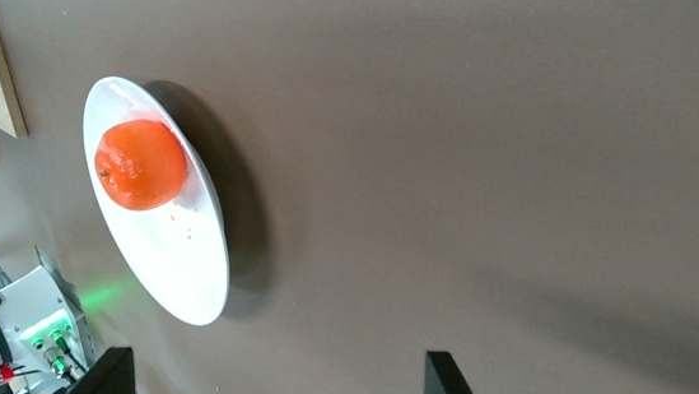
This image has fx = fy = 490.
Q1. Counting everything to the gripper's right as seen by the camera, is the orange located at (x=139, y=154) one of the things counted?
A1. no

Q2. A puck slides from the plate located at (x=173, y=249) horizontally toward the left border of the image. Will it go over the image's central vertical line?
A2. no

